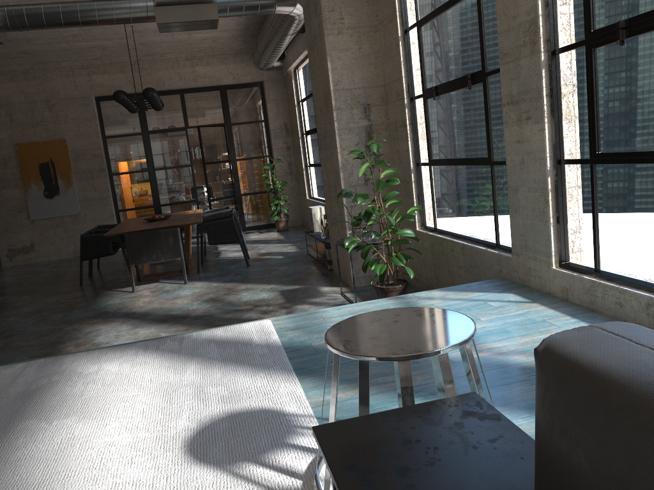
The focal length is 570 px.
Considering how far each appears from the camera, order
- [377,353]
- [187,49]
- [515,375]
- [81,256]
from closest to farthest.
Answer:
[377,353], [515,375], [81,256], [187,49]

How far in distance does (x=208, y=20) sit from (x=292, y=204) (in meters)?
6.32

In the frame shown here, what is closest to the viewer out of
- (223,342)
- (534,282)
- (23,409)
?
(23,409)

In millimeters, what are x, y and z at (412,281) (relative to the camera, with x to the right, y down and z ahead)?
(903, 386, 5955)

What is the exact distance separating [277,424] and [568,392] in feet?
5.09

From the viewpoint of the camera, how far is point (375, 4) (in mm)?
5818

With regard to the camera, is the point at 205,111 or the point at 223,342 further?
the point at 205,111

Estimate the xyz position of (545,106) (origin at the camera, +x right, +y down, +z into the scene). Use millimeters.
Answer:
(1277, -807, 3306)

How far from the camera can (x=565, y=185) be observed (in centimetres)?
333

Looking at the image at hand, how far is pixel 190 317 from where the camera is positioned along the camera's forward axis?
5.74m

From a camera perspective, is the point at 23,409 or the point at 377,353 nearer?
the point at 377,353

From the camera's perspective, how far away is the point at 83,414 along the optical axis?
2.51m

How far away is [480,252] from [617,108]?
5.64 ft

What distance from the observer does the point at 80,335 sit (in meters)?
5.56

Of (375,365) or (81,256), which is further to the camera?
(81,256)

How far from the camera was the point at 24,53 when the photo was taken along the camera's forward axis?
992 centimetres

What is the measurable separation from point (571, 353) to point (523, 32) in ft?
9.89

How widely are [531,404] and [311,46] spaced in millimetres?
5218

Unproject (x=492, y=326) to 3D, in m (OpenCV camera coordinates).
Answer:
(0.89, 0.44, 3.04)

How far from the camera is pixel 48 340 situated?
18.1 feet

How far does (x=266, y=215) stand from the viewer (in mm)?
12452

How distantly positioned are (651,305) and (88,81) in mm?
11027

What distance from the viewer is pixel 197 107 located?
11.8 m
